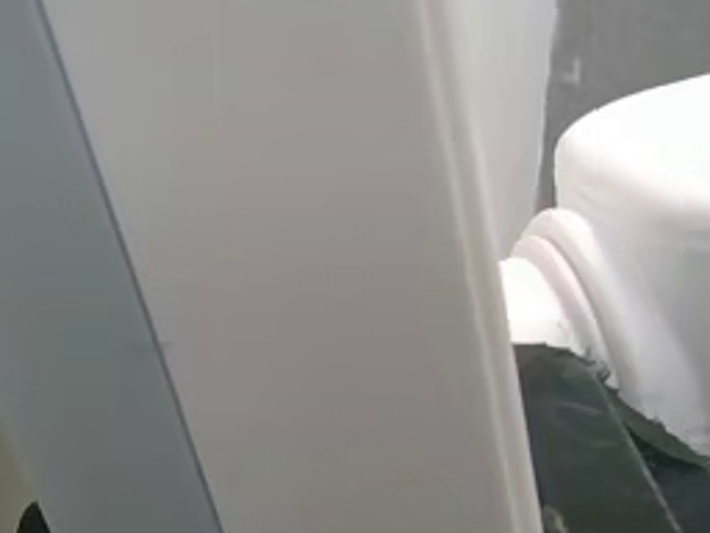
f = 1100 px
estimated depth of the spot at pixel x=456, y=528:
6 centimetres
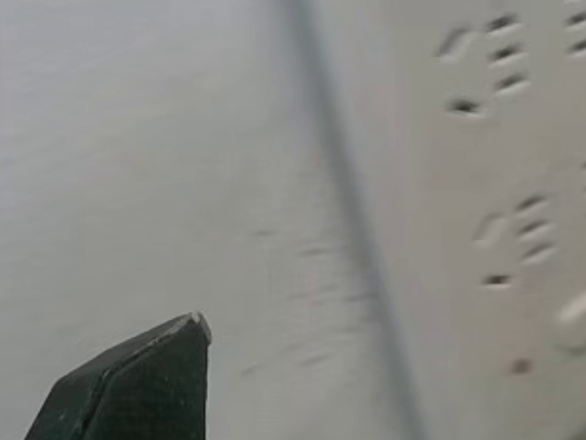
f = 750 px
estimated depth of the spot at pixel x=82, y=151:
14 centimetres
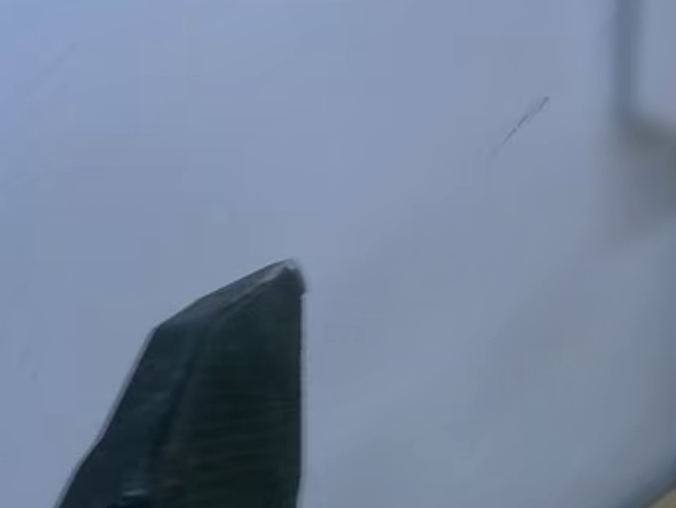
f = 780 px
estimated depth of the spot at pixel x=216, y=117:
17 centimetres
